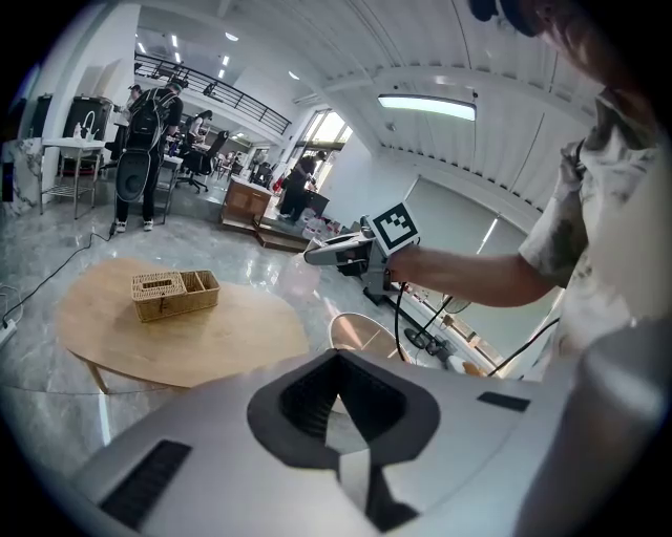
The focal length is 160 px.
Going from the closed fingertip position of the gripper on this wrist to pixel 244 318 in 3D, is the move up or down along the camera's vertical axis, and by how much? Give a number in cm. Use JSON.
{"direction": "down", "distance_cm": 15.8}

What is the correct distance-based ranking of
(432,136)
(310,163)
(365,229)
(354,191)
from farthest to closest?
1. (354,191)
2. (310,163)
3. (432,136)
4. (365,229)

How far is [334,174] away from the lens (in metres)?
4.252

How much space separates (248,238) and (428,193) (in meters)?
3.629

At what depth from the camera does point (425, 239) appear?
2932 mm

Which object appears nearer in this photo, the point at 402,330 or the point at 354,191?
the point at 402,330

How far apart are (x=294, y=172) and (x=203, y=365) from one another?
12.678 feet

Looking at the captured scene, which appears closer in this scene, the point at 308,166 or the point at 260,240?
the point at 260,240

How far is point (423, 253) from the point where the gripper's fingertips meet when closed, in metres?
0.213

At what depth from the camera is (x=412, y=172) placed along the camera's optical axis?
3.007 meters

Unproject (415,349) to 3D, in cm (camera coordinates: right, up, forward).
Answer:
(118.8, -121.4, 210.0)

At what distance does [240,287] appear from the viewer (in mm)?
751

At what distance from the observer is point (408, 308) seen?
2.927 metres

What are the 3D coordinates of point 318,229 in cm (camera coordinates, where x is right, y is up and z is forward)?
(-38.8, 88.4, 338.2)

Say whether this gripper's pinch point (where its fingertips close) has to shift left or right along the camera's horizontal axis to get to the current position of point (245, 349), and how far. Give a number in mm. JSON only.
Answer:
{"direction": "left", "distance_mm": 340}

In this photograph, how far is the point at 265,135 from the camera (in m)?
6.082

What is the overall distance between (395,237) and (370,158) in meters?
4.468

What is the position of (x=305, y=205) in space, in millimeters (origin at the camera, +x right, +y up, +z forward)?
(-743, 1532, 3558)

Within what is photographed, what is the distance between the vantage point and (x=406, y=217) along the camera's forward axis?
214 mm

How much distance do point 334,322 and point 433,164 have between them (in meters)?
3.669

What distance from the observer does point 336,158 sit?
166.80 inches

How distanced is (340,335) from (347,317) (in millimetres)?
158

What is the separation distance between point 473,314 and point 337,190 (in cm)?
432.8

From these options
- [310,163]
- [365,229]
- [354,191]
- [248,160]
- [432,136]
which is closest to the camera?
[365,229]

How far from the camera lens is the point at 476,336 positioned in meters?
2.227

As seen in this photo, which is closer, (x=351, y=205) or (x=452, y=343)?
(x=452, y=343)

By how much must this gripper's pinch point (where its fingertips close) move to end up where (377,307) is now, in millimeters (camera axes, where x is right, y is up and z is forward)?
(725, -634, 2632)
